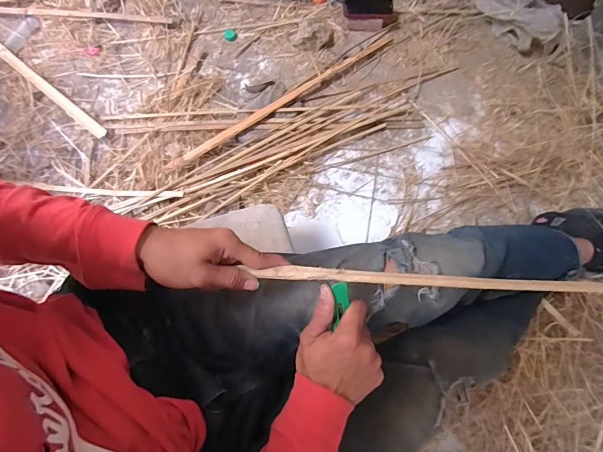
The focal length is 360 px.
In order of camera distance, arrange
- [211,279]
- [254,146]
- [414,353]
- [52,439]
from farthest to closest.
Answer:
[254,146]
[414,353]
[211,279]
[52,439]

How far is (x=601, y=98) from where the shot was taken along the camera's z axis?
870mm

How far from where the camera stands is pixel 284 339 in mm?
478

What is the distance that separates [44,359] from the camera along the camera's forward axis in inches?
13.53

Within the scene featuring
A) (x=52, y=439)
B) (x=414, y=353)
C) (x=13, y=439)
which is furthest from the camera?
(x=414, y=353)

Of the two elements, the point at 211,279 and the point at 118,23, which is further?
the point at 118,23

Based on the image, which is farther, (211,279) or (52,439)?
(211,279)

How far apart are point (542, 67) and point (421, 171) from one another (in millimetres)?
490

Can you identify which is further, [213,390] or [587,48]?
[587,48]

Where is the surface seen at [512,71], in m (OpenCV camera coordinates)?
(0.600, -0.440, 0.984)

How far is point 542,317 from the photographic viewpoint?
0.772 metres

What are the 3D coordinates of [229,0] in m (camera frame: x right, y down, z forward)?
(-0.207, -0.655, 1.005)

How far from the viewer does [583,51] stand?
3.191 ft

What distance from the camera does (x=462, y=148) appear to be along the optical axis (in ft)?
3.006

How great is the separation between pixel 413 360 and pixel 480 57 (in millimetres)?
888

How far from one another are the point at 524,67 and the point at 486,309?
77.0 centimetres

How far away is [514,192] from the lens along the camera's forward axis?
884 millimetres

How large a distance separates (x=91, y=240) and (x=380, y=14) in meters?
0.947

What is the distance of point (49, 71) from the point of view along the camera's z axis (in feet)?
3.161

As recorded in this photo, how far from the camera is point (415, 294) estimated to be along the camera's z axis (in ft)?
1.614

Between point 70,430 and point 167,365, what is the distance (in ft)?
0.379

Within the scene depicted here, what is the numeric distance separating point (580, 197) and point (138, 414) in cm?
101.9

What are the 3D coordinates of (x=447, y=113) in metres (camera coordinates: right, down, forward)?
(0.395, -0.307, 0.946)
